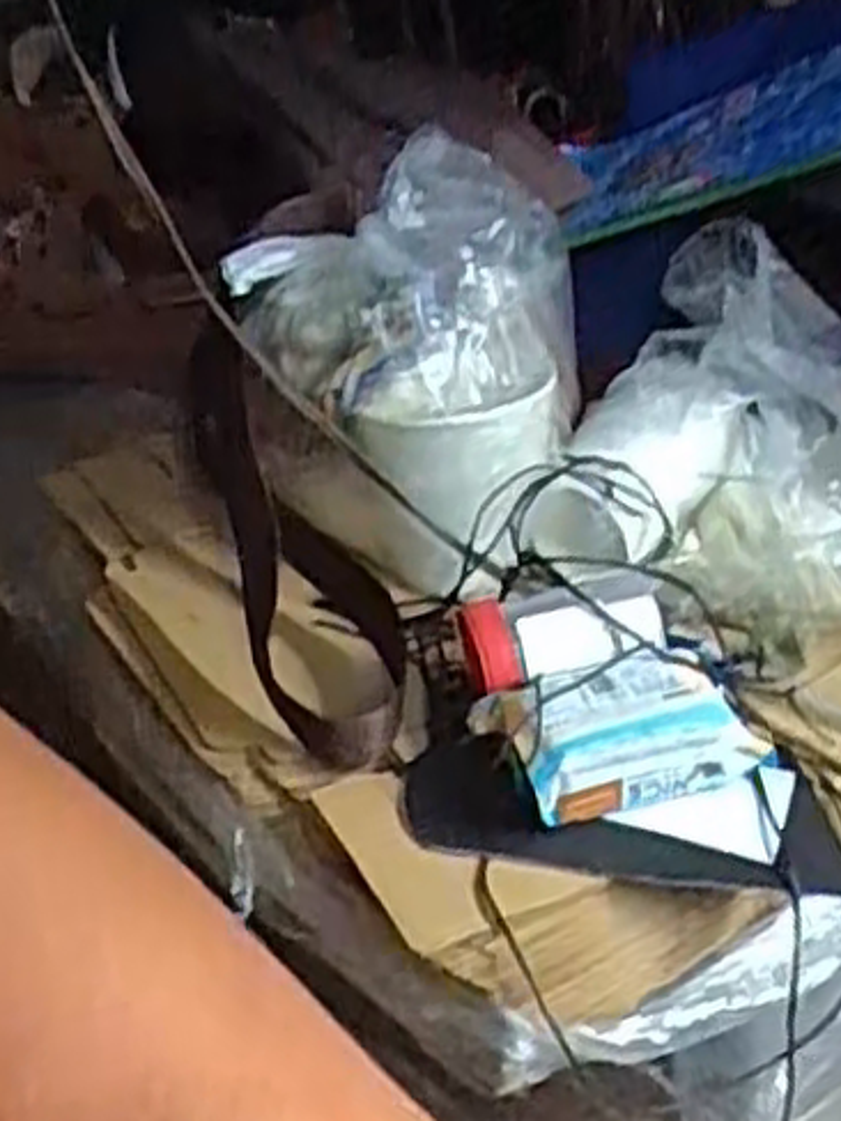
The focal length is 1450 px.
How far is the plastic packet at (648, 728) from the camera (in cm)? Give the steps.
Opposite edges: (539, 808), (772, 746)
True size ~ 8.5 cm
Size in pixels = sqrt((772 - 539)**2 + (808 - 746)**2) = 241 px
Distance from the camera = focal length * true size / size in pixels = 1450 * 8.5 / 241 = 51.1 cm
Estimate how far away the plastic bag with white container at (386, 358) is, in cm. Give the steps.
Opposite edges: (534, 195), (280, 497)
True size ~ 16.7 cm
Size in pixels = sqrt((534 - 280)**2 + (497 - 195)**2) = 395 px
Distance from the camera = focal length * true size / size in pixels = 1450 * 16.7 / 395 = 61.3 cm
